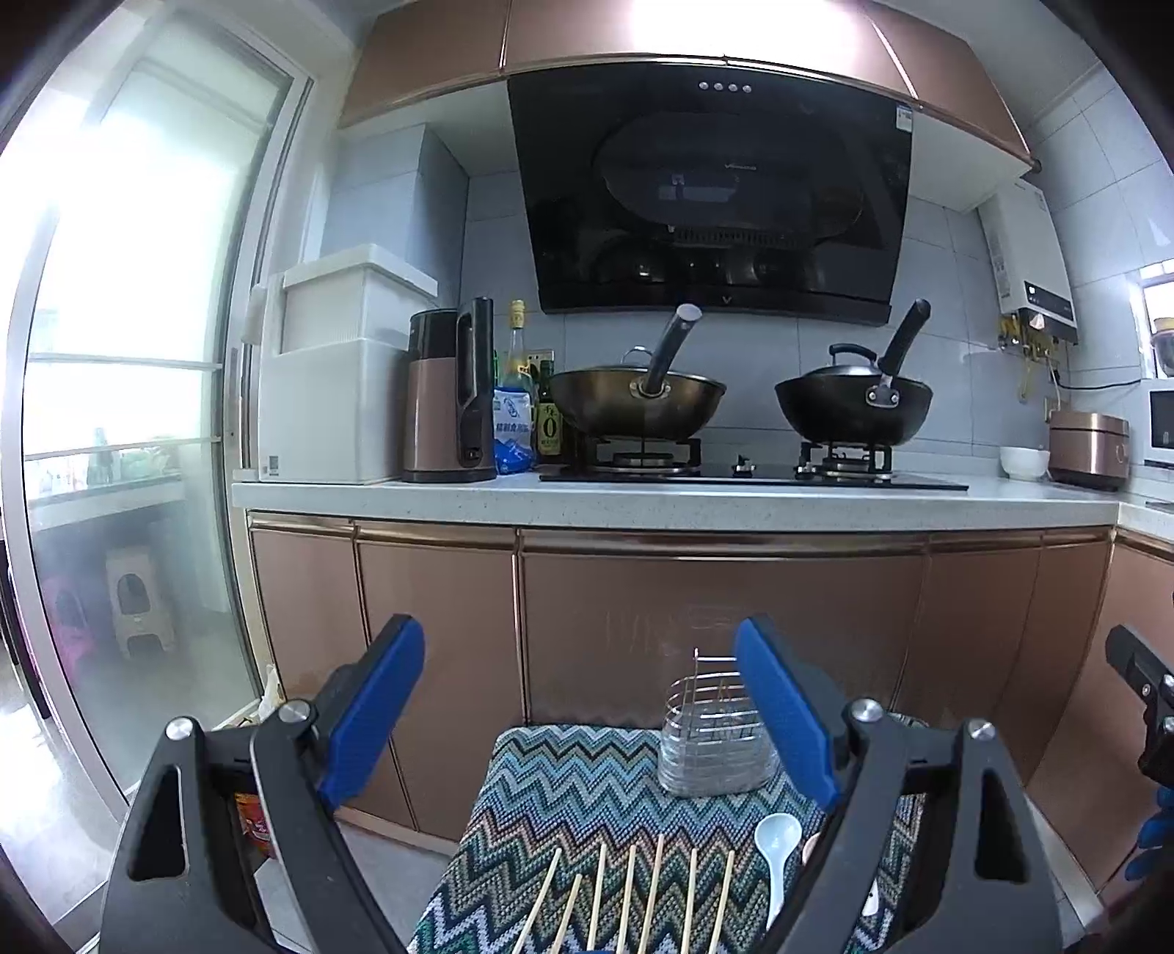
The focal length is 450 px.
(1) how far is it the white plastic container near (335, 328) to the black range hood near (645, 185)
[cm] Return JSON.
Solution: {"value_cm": 60.6}
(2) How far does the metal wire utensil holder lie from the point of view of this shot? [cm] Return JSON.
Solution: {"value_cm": 41.8}
